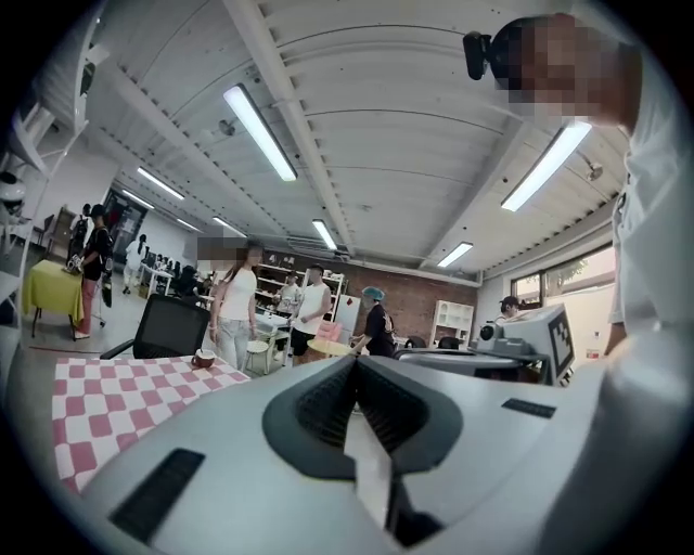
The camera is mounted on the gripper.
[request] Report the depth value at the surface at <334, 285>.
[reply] 442cm.
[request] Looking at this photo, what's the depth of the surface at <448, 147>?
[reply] 123cm.
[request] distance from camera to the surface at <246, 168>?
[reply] 210cm.
